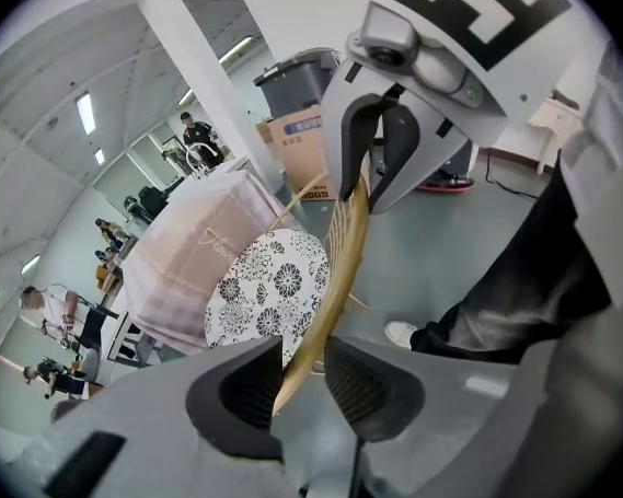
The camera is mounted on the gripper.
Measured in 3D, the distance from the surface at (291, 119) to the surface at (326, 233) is 798 mm.
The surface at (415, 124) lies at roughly 85 mm from the camera.
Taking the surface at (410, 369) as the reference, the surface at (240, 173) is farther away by 506 mm.
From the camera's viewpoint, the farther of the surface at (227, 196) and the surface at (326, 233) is the surface at (326, 233).
